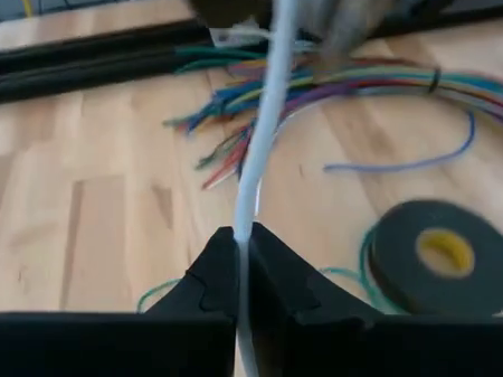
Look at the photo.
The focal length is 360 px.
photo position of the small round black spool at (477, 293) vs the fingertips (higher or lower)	Lower
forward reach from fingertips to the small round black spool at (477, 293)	64 millimeters
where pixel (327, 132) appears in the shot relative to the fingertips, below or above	Above
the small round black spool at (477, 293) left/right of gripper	Right
